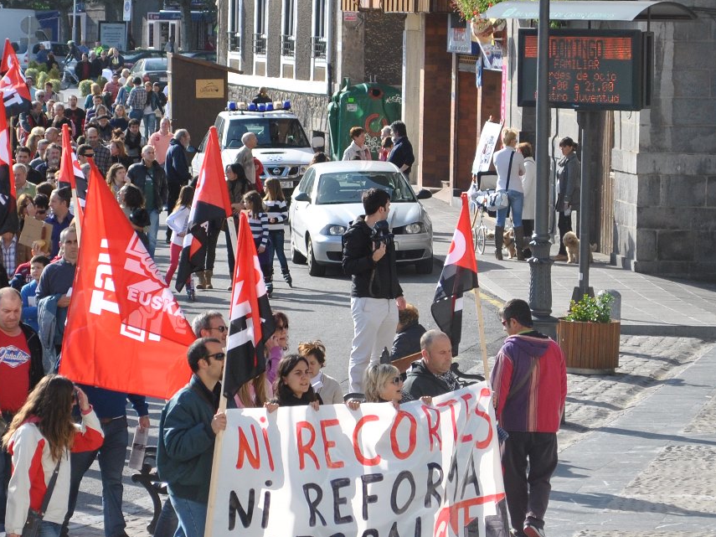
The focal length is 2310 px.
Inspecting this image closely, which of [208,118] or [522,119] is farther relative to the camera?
[208,118]

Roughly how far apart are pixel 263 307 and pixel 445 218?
2141cm

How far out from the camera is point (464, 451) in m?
12.7

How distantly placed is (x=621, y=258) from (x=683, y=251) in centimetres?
98

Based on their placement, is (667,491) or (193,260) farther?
(193,260)

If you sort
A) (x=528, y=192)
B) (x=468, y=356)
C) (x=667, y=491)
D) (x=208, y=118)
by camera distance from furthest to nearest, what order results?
(x=208, y=118) > (x=528, y=192) > (x=468, y=356) > (x=667, y=491)

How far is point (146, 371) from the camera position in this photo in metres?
13.3

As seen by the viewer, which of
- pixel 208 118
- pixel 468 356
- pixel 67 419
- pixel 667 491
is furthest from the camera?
pixel 208 118

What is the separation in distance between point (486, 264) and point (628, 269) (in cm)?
186

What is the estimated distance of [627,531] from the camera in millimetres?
14520

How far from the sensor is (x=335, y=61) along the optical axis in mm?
51967

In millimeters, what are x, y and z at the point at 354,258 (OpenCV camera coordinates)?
(-28, -81, 18567)

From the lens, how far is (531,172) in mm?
30097

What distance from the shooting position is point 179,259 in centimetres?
2561

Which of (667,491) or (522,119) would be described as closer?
(667,491)

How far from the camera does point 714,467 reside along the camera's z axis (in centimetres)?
1671

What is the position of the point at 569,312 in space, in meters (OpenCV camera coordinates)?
(2.04, 0.42, 22.67)

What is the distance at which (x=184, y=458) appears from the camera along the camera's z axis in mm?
11479

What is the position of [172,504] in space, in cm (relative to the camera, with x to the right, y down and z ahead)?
(-98, 124, 1217)

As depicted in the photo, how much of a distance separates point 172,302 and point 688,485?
441 centimetres

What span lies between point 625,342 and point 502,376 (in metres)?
10.3

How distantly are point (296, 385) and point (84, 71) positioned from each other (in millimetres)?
47591

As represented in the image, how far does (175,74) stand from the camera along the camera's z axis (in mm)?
40764
